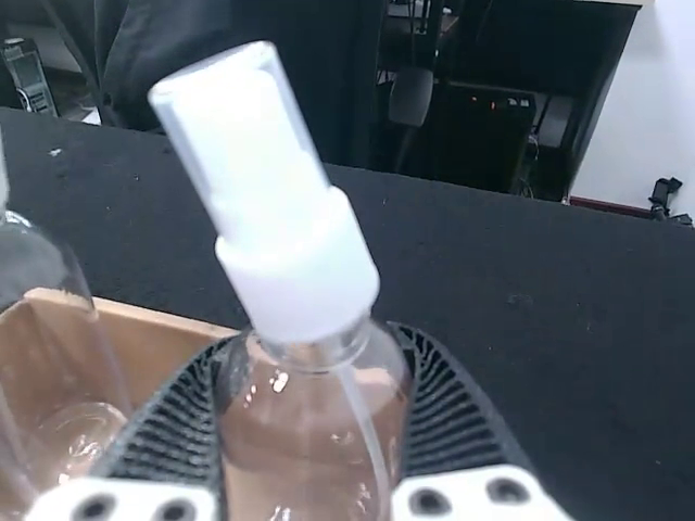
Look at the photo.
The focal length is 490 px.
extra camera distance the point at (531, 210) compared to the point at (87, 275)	0.048 m
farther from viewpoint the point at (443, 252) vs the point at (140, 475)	The point at (443, 252)
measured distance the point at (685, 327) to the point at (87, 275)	0.281 m
